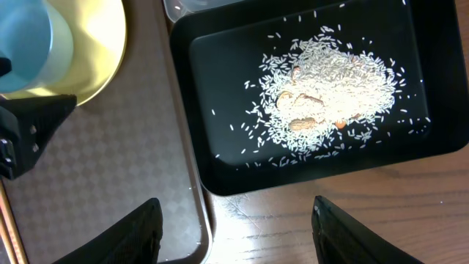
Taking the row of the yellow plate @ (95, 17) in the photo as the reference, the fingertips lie below it.
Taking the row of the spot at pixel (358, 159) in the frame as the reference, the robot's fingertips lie below it.
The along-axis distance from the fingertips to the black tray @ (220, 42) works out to 9 in.
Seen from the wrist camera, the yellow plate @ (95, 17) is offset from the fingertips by 6 in to the left.
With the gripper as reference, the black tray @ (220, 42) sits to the left.
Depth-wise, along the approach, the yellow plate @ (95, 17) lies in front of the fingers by 9 in.
